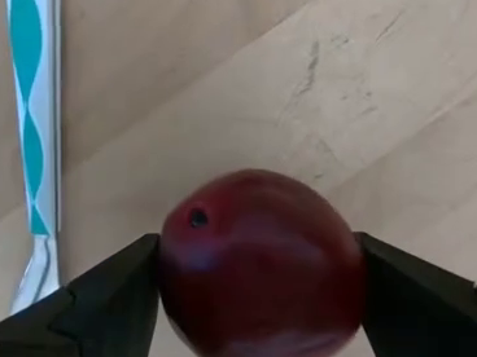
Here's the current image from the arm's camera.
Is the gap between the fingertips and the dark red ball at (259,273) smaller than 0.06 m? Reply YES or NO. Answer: YES
